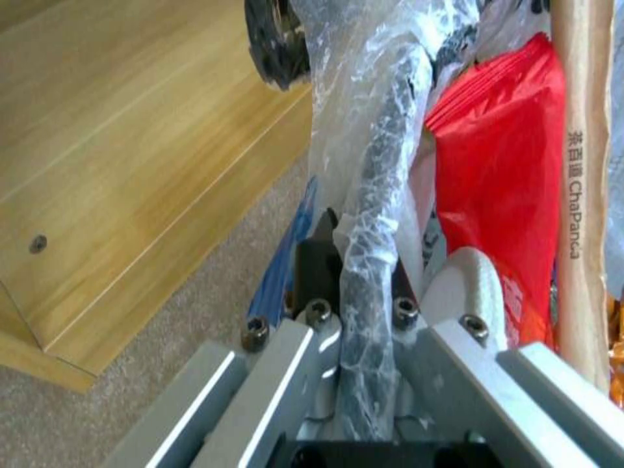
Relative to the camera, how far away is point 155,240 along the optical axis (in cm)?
28.7

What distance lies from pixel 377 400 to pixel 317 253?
42 millimetres

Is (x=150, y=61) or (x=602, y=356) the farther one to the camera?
(x=150, y=61)

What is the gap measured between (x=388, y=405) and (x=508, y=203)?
11.6 cm

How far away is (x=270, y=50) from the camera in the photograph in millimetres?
220

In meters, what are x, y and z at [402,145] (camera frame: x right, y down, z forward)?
(0.035, -0.026, 0.120)

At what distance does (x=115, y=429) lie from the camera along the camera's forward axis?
0.308 metres

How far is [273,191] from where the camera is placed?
0.422 m

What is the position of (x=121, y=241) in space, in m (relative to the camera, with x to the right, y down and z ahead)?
(-0.169, 0.003, 0.281)

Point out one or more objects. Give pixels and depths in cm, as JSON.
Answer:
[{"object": "stick", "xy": [578, 181], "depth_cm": 14.4}, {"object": "red wrapper", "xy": [500, 156], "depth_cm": 15.5}]

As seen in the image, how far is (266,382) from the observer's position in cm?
7.4

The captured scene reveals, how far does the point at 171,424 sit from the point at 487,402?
0.067 metres

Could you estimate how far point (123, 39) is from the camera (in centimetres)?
37.7

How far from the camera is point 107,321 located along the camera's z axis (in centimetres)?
28.8

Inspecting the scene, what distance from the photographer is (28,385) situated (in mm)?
312

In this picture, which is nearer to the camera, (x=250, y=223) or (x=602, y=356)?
(x=602, y=356)

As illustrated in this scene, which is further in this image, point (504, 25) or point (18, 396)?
point (18, 396)

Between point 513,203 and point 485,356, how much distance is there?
0.106 m
